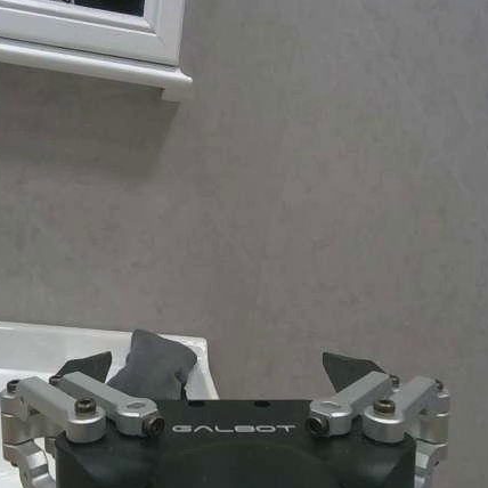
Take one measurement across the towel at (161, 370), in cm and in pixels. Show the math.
Real span ≈ 8.9 cm
Edges: (125, 358), (187, 379)
Apparent span = √((187 − 125)² + (379 − 358)²) = 65 px
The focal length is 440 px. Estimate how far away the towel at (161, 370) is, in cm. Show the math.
Distance = focal length × real span ÷ apparent span = 440 × 8.9 ÷ 65 = 60.2 cm
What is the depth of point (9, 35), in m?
0.487
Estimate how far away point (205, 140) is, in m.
0.633
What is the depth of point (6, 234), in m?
0.633
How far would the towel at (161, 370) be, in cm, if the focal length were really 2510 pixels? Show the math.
Distance = focal length × real span ÷ apparent span = 2510 × 8.9 ÷ 65 = 343.7 cm
